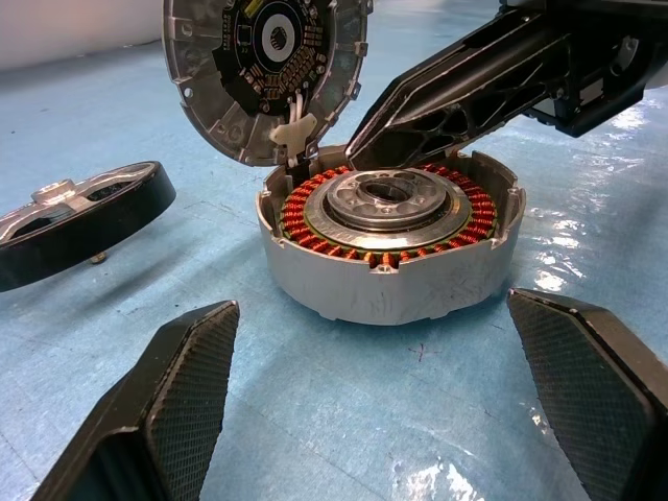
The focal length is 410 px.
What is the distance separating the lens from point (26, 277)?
138mm

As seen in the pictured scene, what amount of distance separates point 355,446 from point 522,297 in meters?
0.060

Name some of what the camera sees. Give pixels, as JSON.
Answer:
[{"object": "blue table cover", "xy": [543, 283]}]

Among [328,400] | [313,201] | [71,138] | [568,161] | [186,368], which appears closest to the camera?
[186,368]

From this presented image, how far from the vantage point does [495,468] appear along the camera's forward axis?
4.18 inches

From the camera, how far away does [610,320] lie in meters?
0.074

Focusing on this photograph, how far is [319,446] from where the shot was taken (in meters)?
0.113

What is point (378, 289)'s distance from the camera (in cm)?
12.2

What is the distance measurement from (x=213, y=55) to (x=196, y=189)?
0.109 metres

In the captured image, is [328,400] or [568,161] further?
[568,161]

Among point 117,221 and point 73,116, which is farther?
point 73,116

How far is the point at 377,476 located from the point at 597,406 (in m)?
0.059

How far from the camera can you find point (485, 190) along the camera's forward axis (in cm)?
16.9

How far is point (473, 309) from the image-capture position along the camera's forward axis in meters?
0.151

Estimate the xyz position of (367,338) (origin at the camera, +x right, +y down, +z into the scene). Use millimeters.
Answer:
(11, 29, 142)

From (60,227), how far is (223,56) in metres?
0.081

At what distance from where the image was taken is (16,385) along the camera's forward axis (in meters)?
0.133

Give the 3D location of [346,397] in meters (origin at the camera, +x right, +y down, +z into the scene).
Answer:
(0.003, 0.043, 0.124)
